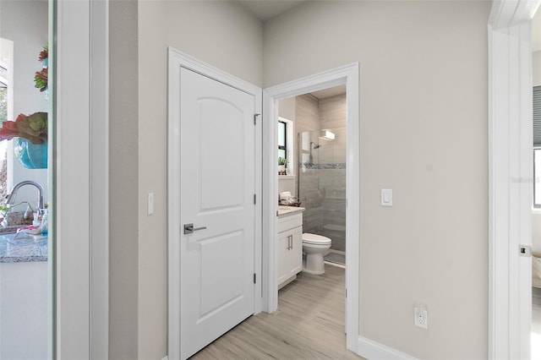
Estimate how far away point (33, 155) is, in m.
0.57
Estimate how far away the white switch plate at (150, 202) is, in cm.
137.5
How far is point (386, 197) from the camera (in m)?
1.68
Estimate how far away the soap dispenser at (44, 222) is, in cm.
59.9
